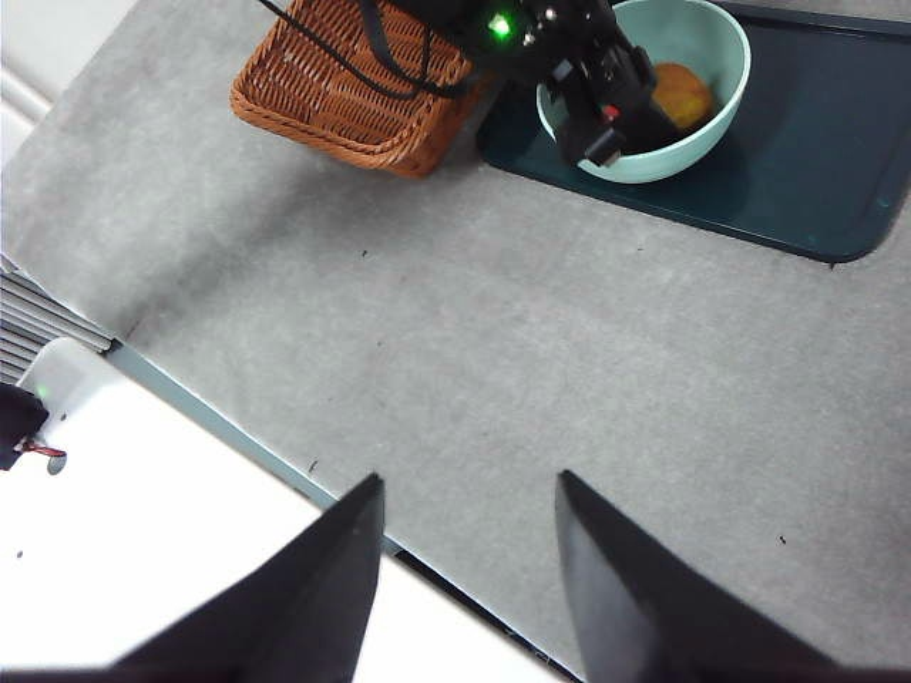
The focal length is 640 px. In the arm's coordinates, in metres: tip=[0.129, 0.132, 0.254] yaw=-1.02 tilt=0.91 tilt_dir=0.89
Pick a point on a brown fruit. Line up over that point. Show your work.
Brown fruit: at (685, 98)
Going straight down, the gripper lands at: (653, 601)
Offset right in the picture: about 0.058 m
Offset up in the picture: about 0.265 m
Picture right, in the arm's axes = (cos(yaw), sin(yaw)) = (cos(-1.02), sin(-1.02)) = (0.523, -0.852)
Picture up, in the arm's axes = (-sin(yaw), cos(yaw)) = (0.852, 0.523)
Move = offset right * picture right + offset up * picture up = 0.058 * (0.523, -0.852) + 0.265 * (0.852, 0.523) = (0.256, 0.089) m
New position = tip + move = (0.129, 0.132) + (0.256, 0.089) = (0.385, 0.221) m
Length of the move = sqrt(0.256^2 + 0.089^2) = 0.271 m
Already lined up (within 0.02 m)? 0.271 >= 0.02, so no
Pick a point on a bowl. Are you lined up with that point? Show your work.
Bowl: at (693, 34)
Going straight down, the gripper lands at: (653, 601)
Offset right in the picture: about 0.070 m
Offset up in the picture: about 0.313 m
Picture right, in the arm's axes = (cos(yaw), sin(yaw)) = (cos(-1.02), sin(-1.02)) = (0.523, -0.852)
Picture up, in the arm's axes = (-sin(yaw), cos(yaw)) = (0.852, 0.523)
Move = offset right * picture right + offset up * picture up = 0.070 * (0.523, -0.852) + 0.313 * (0.852, 0.523) = (0.303, 0.104) m
New position = tip + move = (0.129, 0.132) + (0.303, 0.104) = (0.432, 0.236) m
Length of the move = sqrt(0.303^2 + 0.104^2) = 0.320 m
Lined up (within 0.02 m)? 0.320 >= 0.02, so no
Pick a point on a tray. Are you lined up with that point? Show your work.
Tray: at (804, 178)
Going straight down, the gripper lands at: (653, 601)
Offset right in the picture: about 0.113 m
Offset up in the picture: about 0.223 m
Picture right, in the arm's axes = (cos(yaw), sin(yaw)) = (cos(-1.02), sin(-1.02)) = (0.523, -0.852)
Picture up, in the arm's axes = (-sin(yaw), cos(yaw)) = (0.852, 0.523)
Move = offset right * picture right + offset up * picture up = 0.113 * (0.523, -0.852) + 0.223 * (0.852, 0.523) = (0.249, 0.020) m
New position = tip + move = (0.129, 0.132) + (0.249, 0.020) = (0.378, 0.152) m
Length of the move = sqrt(0.249^2 + 0.020^2) = 0.250 m
Lined up (within 0.02 m)? 0.250 >= 0.02, so no
